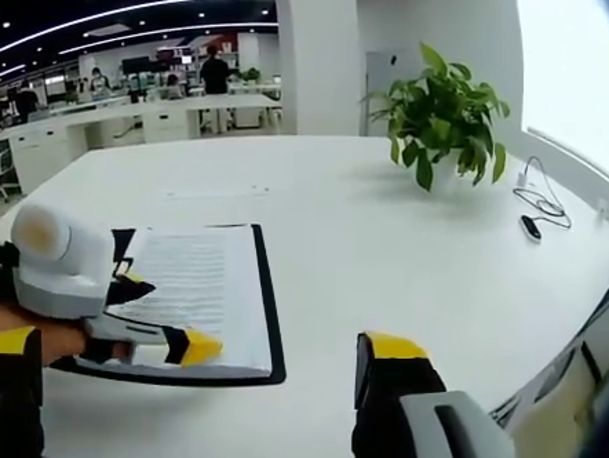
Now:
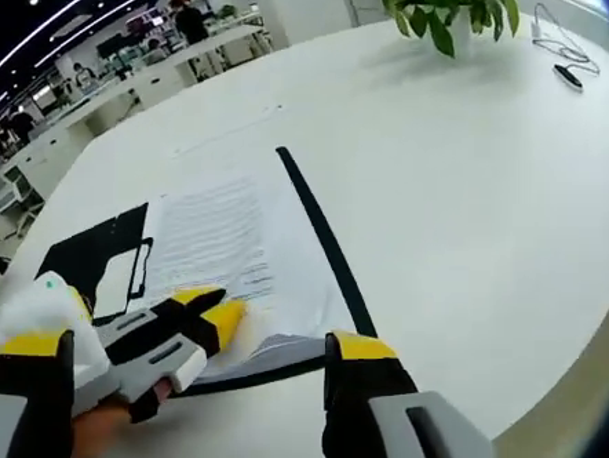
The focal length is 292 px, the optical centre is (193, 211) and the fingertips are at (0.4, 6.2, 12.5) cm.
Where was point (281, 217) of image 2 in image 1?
[240, 277]
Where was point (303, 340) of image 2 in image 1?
[242, 367]
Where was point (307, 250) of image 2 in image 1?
[253, 309]
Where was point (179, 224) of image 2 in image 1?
[157, 254]
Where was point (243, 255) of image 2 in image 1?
[202, 293]
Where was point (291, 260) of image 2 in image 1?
[240, 311]
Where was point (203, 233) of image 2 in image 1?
[174, 266]
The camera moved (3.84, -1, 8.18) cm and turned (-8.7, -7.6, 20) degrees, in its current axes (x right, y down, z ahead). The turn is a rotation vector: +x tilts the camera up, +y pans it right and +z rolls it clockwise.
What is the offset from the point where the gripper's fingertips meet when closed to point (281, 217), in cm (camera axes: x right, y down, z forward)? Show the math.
Same point in image 1: (240, 277)
Lens distortion: too large to triangulate
Depth by eye ≈ 29.8 cm
Right of the camera ≈ 9.3 cm
Down from the camera ≈ 0.6 cm
From the fingertips = (right, down, depth) - fingertips = (9.3, 0.6, 29.8) - (0.4, 6.2, 12.5) = (8.9, -5.6, 17.3) cm
Between the fingers? no
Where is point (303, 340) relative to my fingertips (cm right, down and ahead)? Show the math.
Same point in image 1: (242, 367)
Lens distortion: large, but it has little effect on this depth
Corrected for the turn = (242, 367) rotated by (8.7, 7.6, -20) degrees = (321, 288)
Parallax in y = 288 - 340 = -52 px
Pixels from centre = 288 - 211 = 77 px
Depth = (focal length · move down - pixels from centre · move ahead) / parallax = (292 · (-1) - 77 · 8.18) / (-52) = (-292 - 629.86) / (-52) = -921.86 / (-52) = 17.7 cm
Right of the camera ≈ 7.6 cm
Down from the camera ≈ 8.9 cm
From the fingertips = (right, down, depth) - fingertips = (7.6, 8.9, 17.7) - (0.4, 6.2, 12.5) = (7.2, 2.7, 5.2) cm
Between the fingers? no
